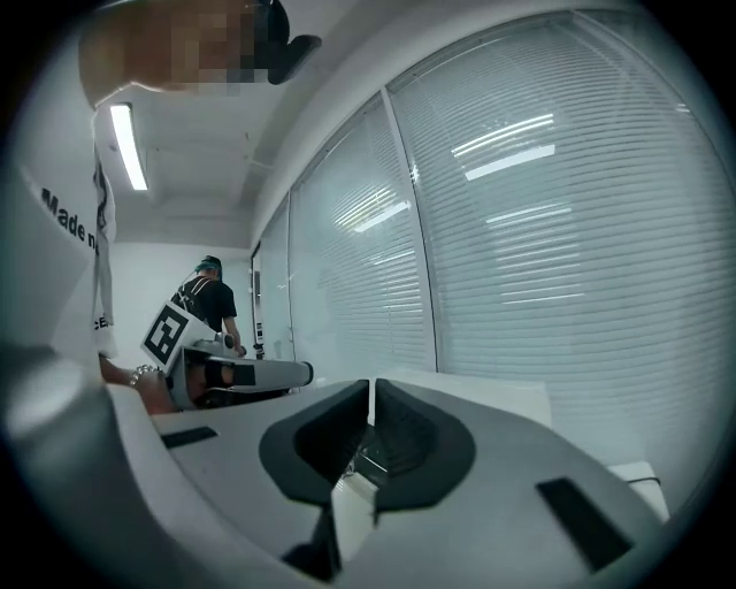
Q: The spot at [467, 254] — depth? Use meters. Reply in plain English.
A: I'd estimate 0.414 meters.
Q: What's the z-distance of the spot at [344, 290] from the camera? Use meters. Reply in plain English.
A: I'd estimate 0.783 meters.
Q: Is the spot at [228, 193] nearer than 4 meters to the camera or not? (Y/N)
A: Y.
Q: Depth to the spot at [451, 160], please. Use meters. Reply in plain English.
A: Approximately 0.420 meters.
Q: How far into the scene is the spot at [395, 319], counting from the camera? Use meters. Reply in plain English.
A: The depth is 0.582 meters.
